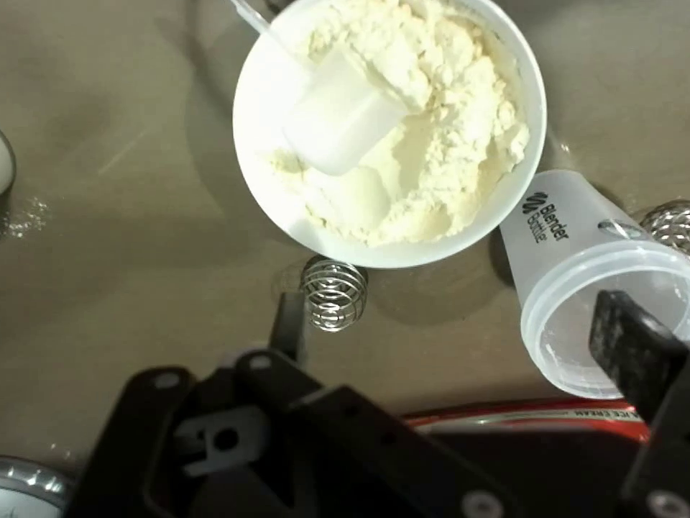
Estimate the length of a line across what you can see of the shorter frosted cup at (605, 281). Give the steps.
True size ~ 9.0 cm
Endpoints: (539, 370), (644, 230)
Size in pixels = sqrt((644 - 539)**2 + (370 - 230)**2) = 175 px
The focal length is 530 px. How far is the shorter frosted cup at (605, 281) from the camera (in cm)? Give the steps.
Distance from the camera = focal length * true size / size in pixels = 530 * 9.0 / 175 = 27.3 cm
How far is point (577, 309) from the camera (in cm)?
29.1
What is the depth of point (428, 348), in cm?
45.1
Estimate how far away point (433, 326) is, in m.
0.438
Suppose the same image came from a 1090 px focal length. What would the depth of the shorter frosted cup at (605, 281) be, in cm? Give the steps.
Distance from the camera = focal length * true size / size in pixels = 1090 * 9.0 / 175 = 56.1 cm
